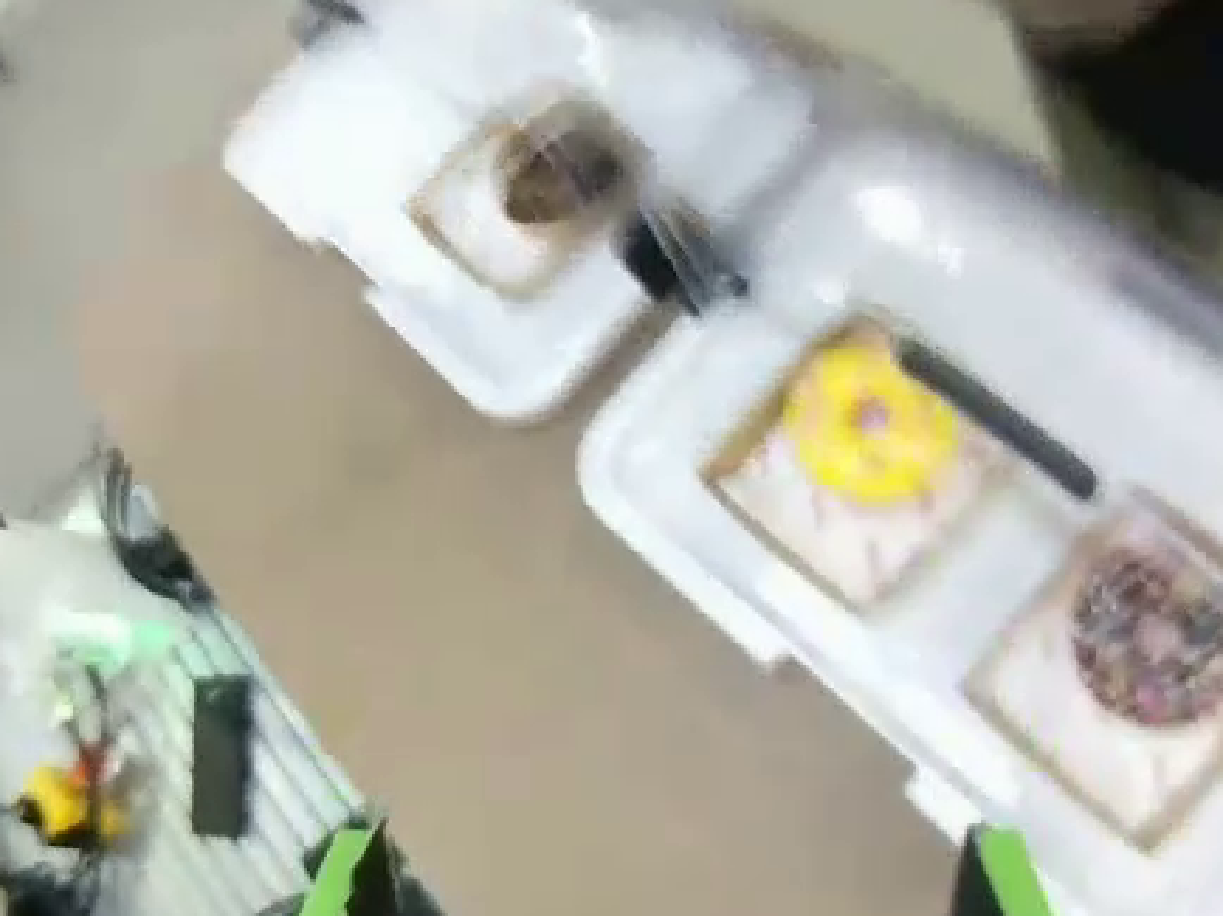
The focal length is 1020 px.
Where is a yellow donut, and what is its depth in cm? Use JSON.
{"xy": [874, 435], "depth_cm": 53.8}
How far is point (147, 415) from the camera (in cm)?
80.8
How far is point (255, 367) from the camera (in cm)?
76.4
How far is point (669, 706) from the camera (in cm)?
58.3
